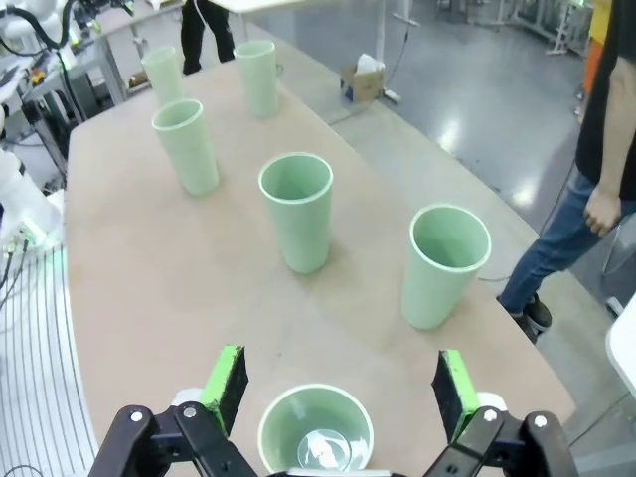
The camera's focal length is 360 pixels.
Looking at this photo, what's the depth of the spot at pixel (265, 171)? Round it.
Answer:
about 43 cm
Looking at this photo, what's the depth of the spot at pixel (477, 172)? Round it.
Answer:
about 203 cm
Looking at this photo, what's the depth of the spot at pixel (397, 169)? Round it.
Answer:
about 206 cm
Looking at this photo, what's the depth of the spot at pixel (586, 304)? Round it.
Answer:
about 140 cm
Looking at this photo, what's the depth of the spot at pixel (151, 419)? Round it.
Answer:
about 8 cm
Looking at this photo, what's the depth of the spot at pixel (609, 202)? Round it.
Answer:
about 64 cm
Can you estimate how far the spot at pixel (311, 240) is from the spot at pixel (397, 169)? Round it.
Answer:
about 173 cm
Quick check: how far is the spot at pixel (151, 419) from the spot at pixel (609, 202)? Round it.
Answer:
about 94 cm
